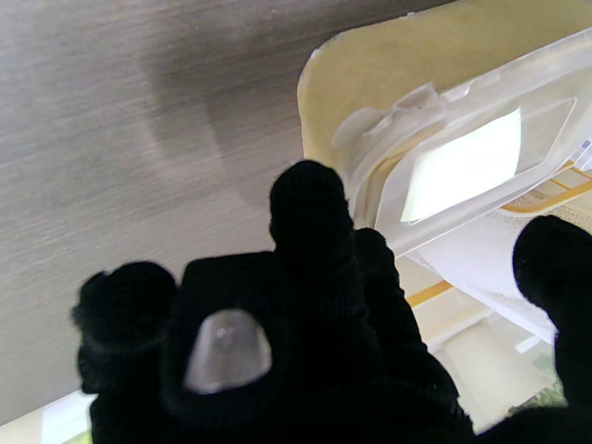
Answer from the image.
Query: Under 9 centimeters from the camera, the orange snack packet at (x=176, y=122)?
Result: No orange snack packet in view, so I can't say.
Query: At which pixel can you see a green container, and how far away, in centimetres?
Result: I can't find the green container in this picture.
